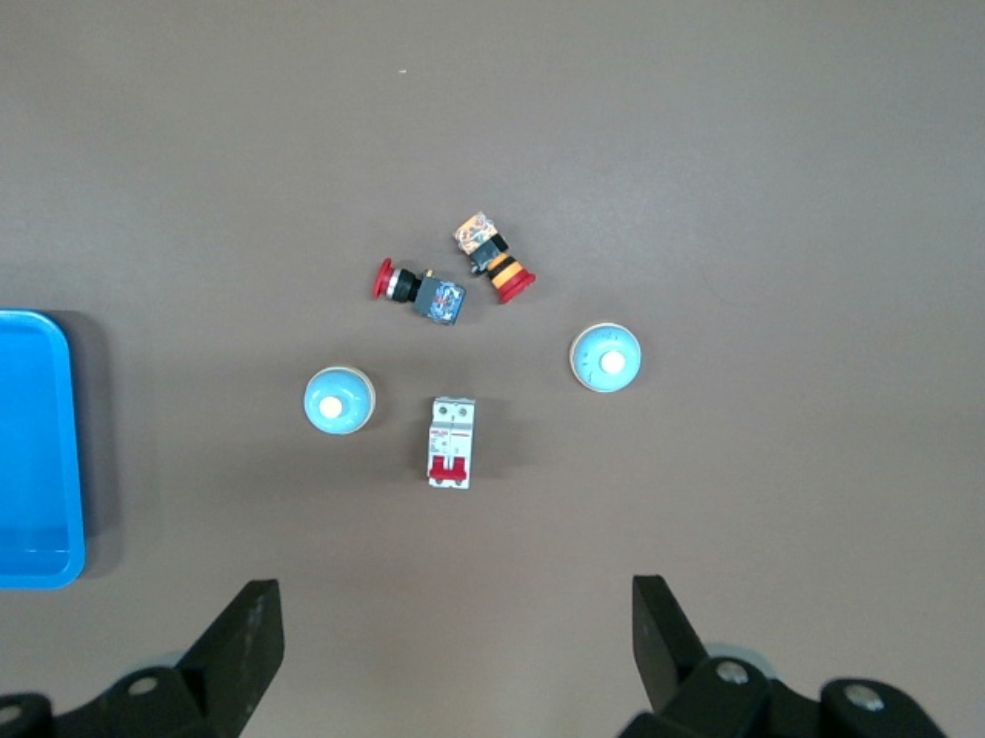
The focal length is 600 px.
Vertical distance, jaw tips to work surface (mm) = 398
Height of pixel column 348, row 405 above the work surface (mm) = 37
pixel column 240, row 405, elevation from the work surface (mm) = 0
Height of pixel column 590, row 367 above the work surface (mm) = 33
